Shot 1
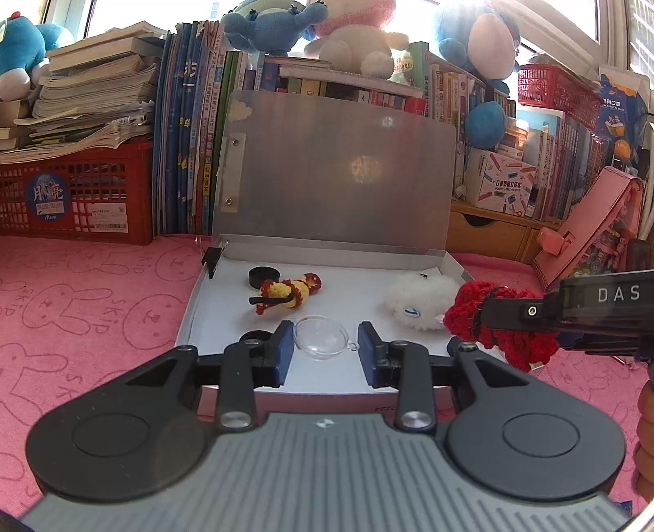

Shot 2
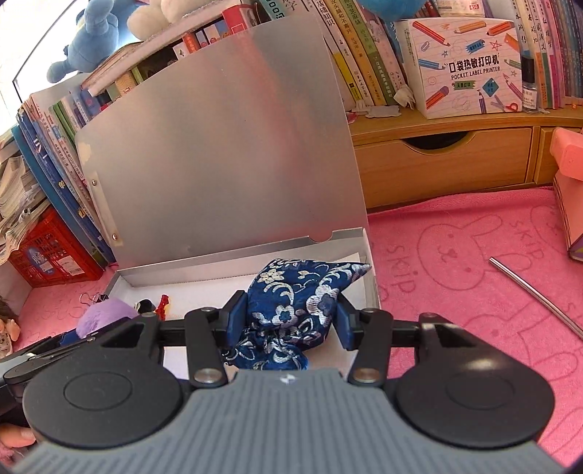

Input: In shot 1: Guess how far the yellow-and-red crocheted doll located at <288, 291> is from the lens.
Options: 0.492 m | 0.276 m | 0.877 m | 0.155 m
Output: 0.276 m
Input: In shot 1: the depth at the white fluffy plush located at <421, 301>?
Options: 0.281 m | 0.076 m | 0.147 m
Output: 0.281 m
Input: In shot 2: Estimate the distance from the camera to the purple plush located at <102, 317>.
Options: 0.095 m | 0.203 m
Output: 0.203 m
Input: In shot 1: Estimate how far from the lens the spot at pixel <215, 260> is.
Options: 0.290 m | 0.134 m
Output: 0.290 m
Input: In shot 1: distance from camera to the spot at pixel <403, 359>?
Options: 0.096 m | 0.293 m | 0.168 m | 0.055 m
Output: 0.096 m
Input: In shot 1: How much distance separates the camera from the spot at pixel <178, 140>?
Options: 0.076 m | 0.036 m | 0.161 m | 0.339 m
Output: 0.339 m
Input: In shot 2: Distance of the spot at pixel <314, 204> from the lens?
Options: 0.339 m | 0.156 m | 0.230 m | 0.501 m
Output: 0.230 m
